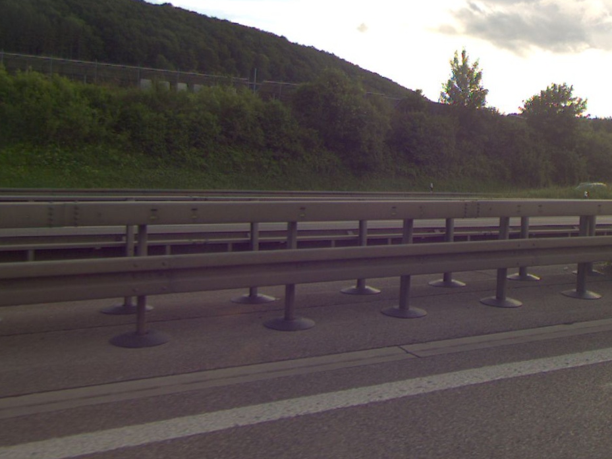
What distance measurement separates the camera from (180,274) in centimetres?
571

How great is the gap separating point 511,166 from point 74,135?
1306 inches

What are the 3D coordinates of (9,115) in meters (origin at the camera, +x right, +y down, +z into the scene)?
(-15.06, -5.77, 36.17)

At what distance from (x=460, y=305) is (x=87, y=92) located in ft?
118

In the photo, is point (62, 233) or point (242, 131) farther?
point (242, 131)

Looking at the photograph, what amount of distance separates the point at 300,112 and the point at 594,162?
30.6 metres

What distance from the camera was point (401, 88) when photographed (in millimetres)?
53829

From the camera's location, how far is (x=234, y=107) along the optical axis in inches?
1647

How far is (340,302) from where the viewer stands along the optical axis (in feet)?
23.8

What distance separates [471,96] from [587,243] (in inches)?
1806

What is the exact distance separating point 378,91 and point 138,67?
1669 centimetres

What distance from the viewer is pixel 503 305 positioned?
711cm

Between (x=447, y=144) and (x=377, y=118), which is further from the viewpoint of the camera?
(x=447, y=144)

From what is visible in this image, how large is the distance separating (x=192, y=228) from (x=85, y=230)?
43.5 inches

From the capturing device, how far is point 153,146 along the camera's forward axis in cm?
3906

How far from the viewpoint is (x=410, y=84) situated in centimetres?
5423

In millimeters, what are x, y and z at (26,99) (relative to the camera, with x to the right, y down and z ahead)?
(-14513, -6684, 36720)

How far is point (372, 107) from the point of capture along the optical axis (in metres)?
44.6

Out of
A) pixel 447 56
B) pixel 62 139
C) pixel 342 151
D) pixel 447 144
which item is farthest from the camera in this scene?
pixel 447 56

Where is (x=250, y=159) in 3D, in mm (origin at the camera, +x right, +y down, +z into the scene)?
(-3396, -4257, 41764)

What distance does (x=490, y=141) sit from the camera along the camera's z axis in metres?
52.7

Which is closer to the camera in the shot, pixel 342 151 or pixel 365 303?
pixel 365 303

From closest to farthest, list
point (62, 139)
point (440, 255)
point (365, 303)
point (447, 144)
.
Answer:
point (440, 255), point (365, 303), point (62, 139), point (447, 144)
